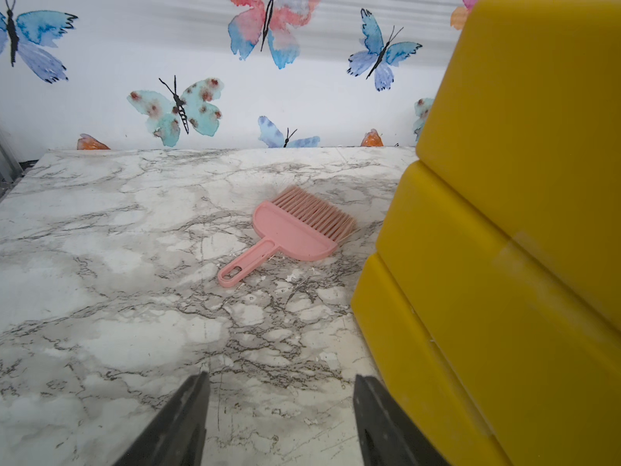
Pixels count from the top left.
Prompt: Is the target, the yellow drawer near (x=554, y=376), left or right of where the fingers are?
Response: right

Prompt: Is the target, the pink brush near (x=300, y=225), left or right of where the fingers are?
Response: right

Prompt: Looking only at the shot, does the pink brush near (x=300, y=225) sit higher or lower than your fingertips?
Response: higher

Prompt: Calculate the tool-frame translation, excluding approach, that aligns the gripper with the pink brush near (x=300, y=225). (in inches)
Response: right: 1.0; down: 1.9

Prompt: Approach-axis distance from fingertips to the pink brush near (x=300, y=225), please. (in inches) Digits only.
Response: 9.3

